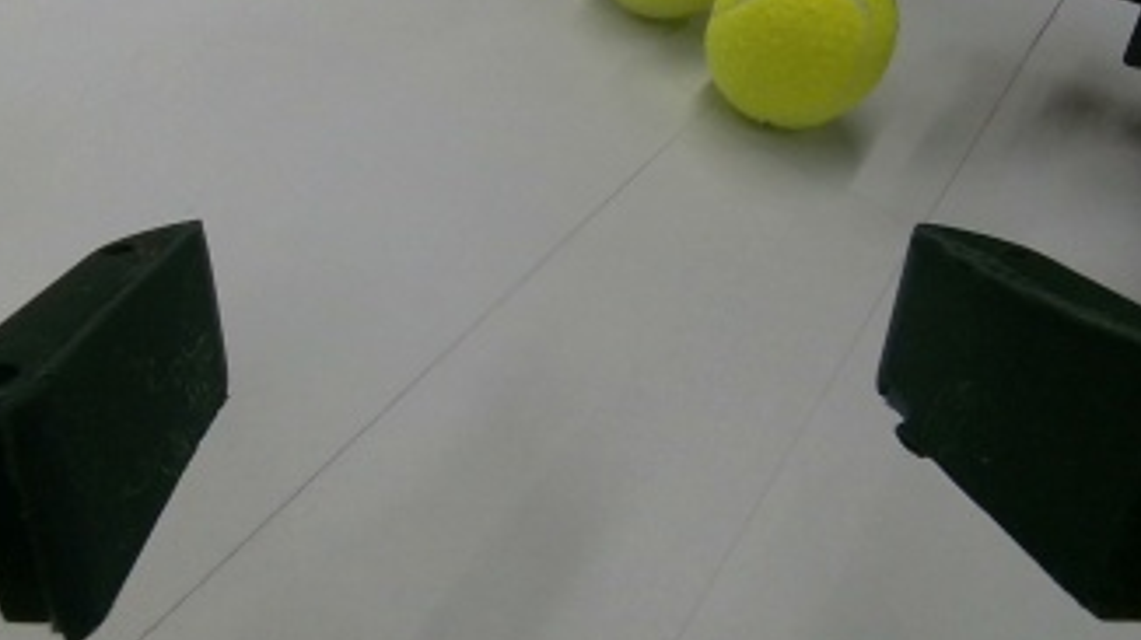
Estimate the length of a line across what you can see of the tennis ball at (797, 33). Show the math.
True size ≈ 6.2 cm
Edge pixels: (708, 33), (894, 33)
Size in pixels = 894 - 708 = 186 px
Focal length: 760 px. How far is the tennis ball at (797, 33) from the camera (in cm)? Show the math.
Depth = focal length · true size / size in pixels = 760 · 6.2 / 186 = 25.3 cm
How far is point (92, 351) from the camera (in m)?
0.070
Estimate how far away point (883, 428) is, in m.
0.216
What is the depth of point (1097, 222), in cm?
28.2
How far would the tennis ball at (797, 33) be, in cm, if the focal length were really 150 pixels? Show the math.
Depth = focal length · true size / size in pixels = 150 · 6.2 / 186 = 5.0 cm
